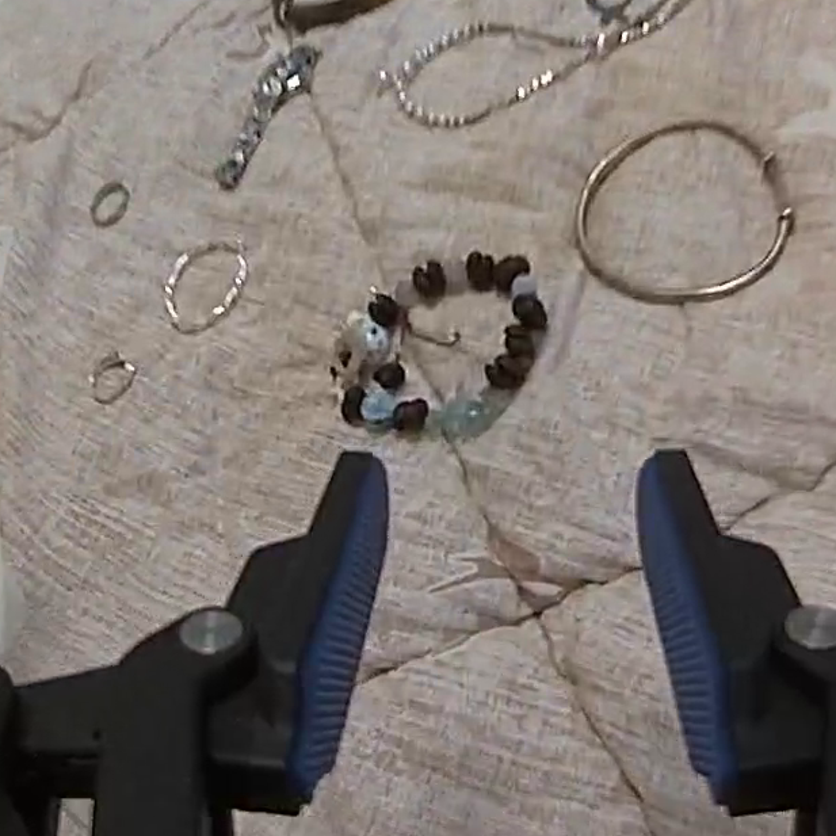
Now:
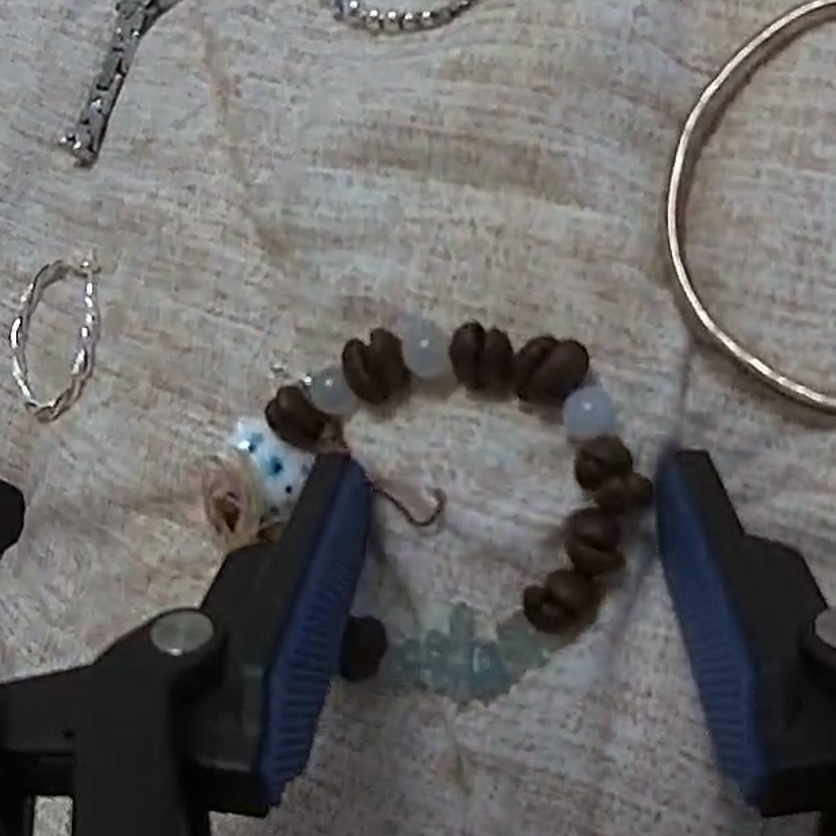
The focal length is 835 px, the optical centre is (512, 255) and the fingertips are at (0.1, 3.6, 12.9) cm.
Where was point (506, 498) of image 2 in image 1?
[489, 334]
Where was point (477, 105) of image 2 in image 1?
[487, 162]
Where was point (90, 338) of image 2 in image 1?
[241, 284]
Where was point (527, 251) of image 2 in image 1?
[508, 230]
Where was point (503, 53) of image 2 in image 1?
[501, 139]
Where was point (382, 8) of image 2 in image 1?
[436, 113]
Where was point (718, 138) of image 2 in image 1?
[607, 183]
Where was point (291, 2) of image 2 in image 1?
[379, 105]
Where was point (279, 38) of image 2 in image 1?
[373, 125]
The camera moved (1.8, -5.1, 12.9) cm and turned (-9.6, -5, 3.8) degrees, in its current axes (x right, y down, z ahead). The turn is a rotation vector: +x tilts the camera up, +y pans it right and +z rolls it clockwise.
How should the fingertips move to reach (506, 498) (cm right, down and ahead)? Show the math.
Match in image 1: (489, 334)
Lens distortion: small
Without the rotation = (489, 334) rotated by (9.6, 5, -3.8) degrees = (563, 193)
Parallax in y = 193 − 498 = -305 px
Pixels from centre = 193 − 255 = -62 px
Depth = (focal length × move down − pixels from centre × move ahead) / parallax = (835 × (-5.1) − (-62) × 12.9) / (-305) = (-4258.5 − (-799.8)) / (-305) = -3458.7 / (-305) = 11.3 cm
Right of the camera = (x − centre x) × depth / focal length = (506 − 512) × 11.3 / 835 = -0.1 cm
Down from the camera = (y − centre y) × depth / focal length = (498 − 255) × 11.3 / 835 = 3.3 cm
From the fingertips = (right, down, depth) − fingertips = (-0.1, 3.3, 11.3) − (0.1, 3.6, 12.9) = (-0.2, -0.3, -1.6) cm
Between the fingers? yes
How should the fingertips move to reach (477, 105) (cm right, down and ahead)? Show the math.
Match in image 1: (487, 162)
Lens distortion: small
Without the rotation = (487, 162) rotated by (9.6, 5, -3.8) degrees = (549, 16)
Parallax in y = 16 − 105 = -89 px
Pixels from centre = 16 − 255 = -239 px
Depth = (focal length × move down − pixels from centre × move ahead) / parallax = (835 × (-5.1) − (-239) × 12.9) / (-89) = (-4258.5 − (-3083.1)) / (-89) = -1175.4 / (-89) = 13.2 cm
Right of the camera = (x − centre x) × depth / focal length = (477 − 512) × 13.2 / 835 = -0.6 cm
Down from the camera = (y − centre y) × depth / focal length = (105 − 255) × 13.2 / 835 = -2.4 cm
From the fingertips = (right, down, depth) − fingertips = (-0.6, -2.4, 13.2) − (0.1, 3.6, 12.9) = (-0.7, -6.0, 0.3) cm
Between the fingers? no
